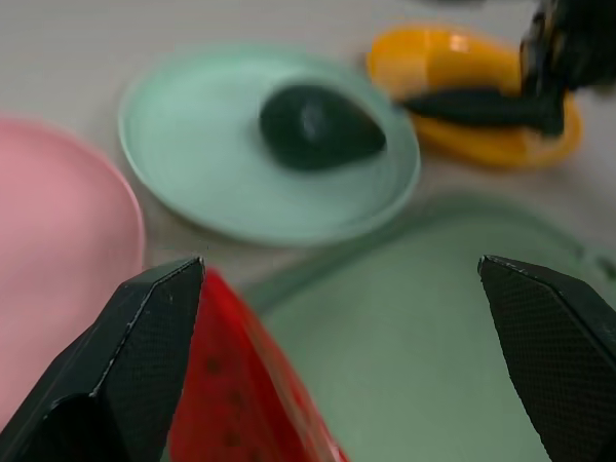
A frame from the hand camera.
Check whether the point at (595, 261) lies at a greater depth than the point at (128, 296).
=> Yes
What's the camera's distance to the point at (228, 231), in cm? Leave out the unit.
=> 22.2
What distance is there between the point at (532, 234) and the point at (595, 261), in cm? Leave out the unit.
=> 4.8
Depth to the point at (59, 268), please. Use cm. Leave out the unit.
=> 19.9
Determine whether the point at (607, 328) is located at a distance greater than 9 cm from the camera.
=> No
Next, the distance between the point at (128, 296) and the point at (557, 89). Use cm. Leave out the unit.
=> 26.6
